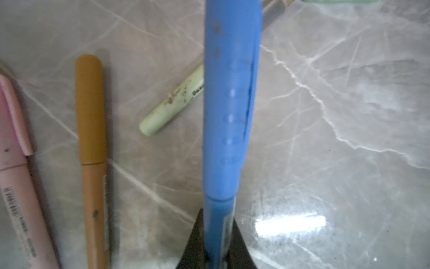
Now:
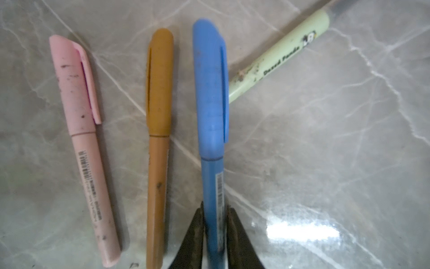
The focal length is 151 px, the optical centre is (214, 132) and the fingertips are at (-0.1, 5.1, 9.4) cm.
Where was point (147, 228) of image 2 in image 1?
[87, 259]
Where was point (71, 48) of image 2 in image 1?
out of view
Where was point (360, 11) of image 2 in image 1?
[281, 28]
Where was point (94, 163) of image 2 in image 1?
[24, 198]
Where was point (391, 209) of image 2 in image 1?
[324, 208]
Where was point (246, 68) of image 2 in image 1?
[175, 90]
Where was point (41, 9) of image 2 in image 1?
out of view
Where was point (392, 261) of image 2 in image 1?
[329, 256]
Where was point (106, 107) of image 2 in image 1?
[38, 137]
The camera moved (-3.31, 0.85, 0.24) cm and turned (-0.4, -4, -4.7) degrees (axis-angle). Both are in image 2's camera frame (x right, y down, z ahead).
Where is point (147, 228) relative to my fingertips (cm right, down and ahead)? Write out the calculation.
In image 1: (87, 259)
Lens distortion: small
Without the rotation = (87, 259) rotated by (0.4, 4, 4.7) degrees = (96, 241)
Parallax in x = 96 - 147 = -51 px
Pixels from centre = 96 - 214 = -118 px
Depth = (focal length · move right - pixels from centre · move ahead) / parallax = (151 · (-3.31) - (-118) · 0.24) / (-51) = (-499.81 - (-28.32)) / (-51) = -471.49 / (-51) = 9.2 cm
Right of the camera ≈ -4.1 cm
Down from the camera ≈ 5.5 cm
From the fingertips = (right, down, depth) - fingertips = (-4.1, 5.5, 9.2) - (-0.1, 5.1, 9.4) = (-4.0, 0.4, -0.2) cm
Between the fingers? maybe
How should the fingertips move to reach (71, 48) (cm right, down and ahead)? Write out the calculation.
In image 1: out of view, so can't triangulate
Estimated depth ≈ 9.4 cm
Right of the camera ≈ -8.9 cm
Down from the camera ≈ -4.9 cm
From the fingertips = (right, down, depth) - fingertips = (-8.9, -4.9, 9.4) - (-0.1, 5.1, 9.4) = (-8.8, -10.0, 0.0) cm
Between the fingers? no
